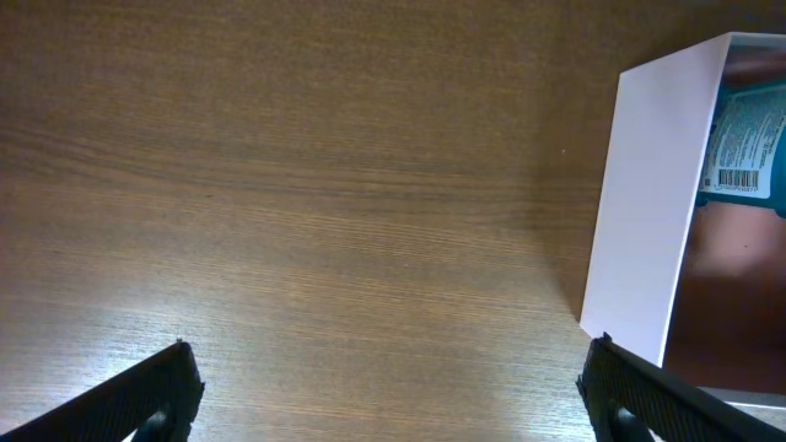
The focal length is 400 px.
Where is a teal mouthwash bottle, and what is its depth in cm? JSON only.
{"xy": [743, 172], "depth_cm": 20.7}
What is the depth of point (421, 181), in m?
0.30
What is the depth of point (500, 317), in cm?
31.1
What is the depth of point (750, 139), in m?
0.20
